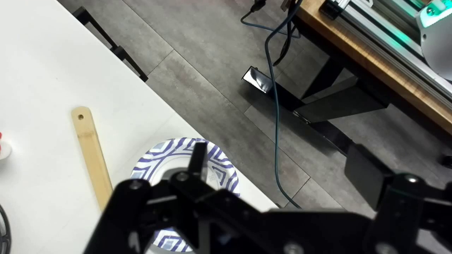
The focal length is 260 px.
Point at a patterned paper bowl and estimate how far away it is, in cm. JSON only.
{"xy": [162, 150], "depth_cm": 34.9}
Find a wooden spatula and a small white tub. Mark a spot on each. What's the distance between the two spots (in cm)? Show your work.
Wooden spatula: at (92, 157), depth ≈ 36.7 cm
Small white tub: at (4, 150), depth ≈ 35.3 cm
Offset in the image plane ≈ 11.2 cm
Depth offset = 36.7 - 35.3 = 1.4 cm
Distance = sqrt(offset in the image plane^2 + depth offset^2) = sqrt(11.2^2 + 1.4^2) = 11.3 cm
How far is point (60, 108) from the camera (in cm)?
37.3
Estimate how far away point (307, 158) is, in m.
1.285
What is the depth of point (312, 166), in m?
1.286
